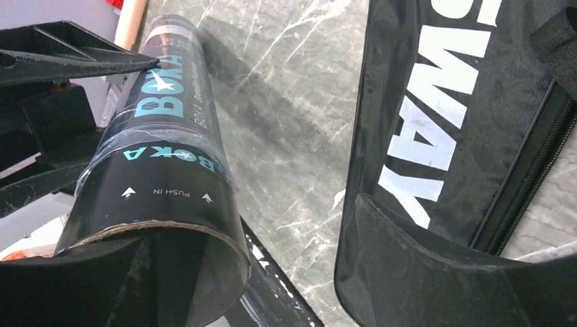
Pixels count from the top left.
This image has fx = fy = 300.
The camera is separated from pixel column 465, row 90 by 21.4 centimeters.
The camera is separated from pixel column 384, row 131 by 24.8 centimeters.
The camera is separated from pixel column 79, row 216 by 9.2 centimeters.
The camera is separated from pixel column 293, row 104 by 31.9 centimeters.
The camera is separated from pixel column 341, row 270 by 26.7 centimeters.
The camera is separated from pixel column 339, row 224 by 28.7 centimeters.
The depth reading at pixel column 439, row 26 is 22.3 centimeters.
